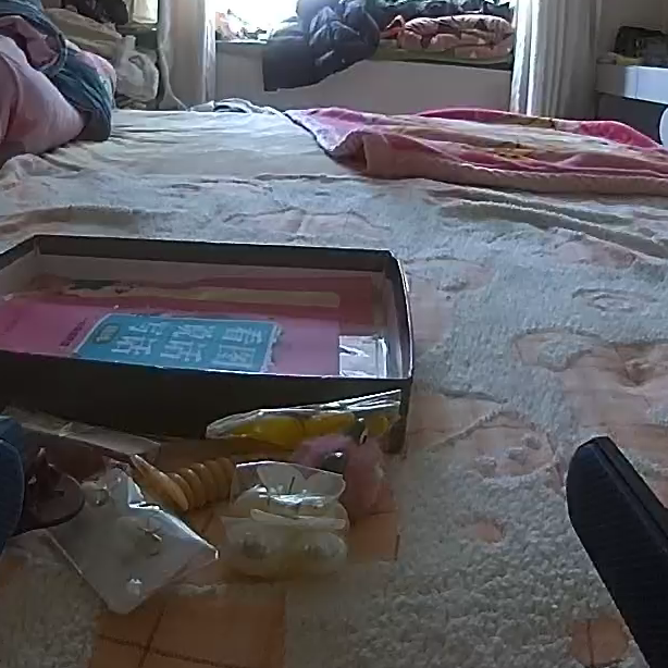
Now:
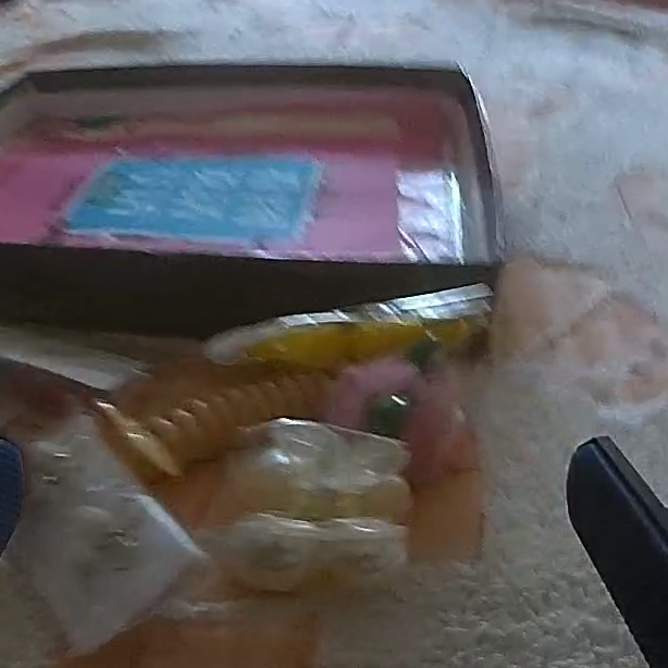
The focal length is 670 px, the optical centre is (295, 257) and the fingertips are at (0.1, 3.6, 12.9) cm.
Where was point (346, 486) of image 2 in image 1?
[304, 504]
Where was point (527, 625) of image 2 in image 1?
[431, 597]
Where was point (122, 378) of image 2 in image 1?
[143, 449]
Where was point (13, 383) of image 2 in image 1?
[61, 449]
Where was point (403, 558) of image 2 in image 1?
[343, 553]
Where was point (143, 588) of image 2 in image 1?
[166, 568]
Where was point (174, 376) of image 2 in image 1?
[179, 454]
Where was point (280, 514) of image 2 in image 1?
[259, 518]
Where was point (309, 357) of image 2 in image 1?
[277, 437]
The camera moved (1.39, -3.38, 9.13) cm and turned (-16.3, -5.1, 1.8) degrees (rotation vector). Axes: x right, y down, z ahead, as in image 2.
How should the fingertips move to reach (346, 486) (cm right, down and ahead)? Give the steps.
In image 1: (304, 504)
Lens distortion: small
Corrected for the turn = (304, 504) rotated by (16.3, 5.1, -1.8) degrees = (366, 302)
Parallax in y = 302 - 486 = -184 px
Pixels from centre = 302 - 257 = 45 px
Depth = (focal length * move down - pixels from centre * move ahead) / parallax = (670 * (-3.38) - 45 * 9.13) / (-184) = (-2264.6 - 410.85) / (-184) = -2675.45 / (-184) = 14.5 cm
Right of the camera: about 1.2 cm
Down from the camera: about 5.2 cm
Offset = (right, down, depth) - fingertips = (1.2, 5.2, 14.5) - (0.1, 3.6, 12.9) = (1.1, 1.6, 1.6) cm
If I closed now, would that point be between the fingertips? no
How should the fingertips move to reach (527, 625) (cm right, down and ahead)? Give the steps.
In image 1: (431, 597)
Lens distortion: large, but it mostly cancels out here
Corrected for the turn = (431, 597) rotated by (16.3, 5.1, -1.8) degrees = (486, 382)
Parallax in y = 382 - 625 = -243 px
Pixels from centre = 382 - 257 = 125 px
Depth = (focal length * move down - pixels from centre * move ahead) / parallax = (670 * (-3.38) - 125 * 9.13) / (-243) = (-2264.6 - 1141.25) / (-243) = -3405.85 / (-243) = 14.0 cm
Right of the camera: about 5.7 cm
Down from the camera: about 9.1 cm
Offset = (right, down, depth) - fingertips = (5.7, 9.1, 14.0) - (0.1, 3.6, 12.9) = (5.6, 5.5, 1.1) cm
If I closed now, would that point be between the fingertips? no
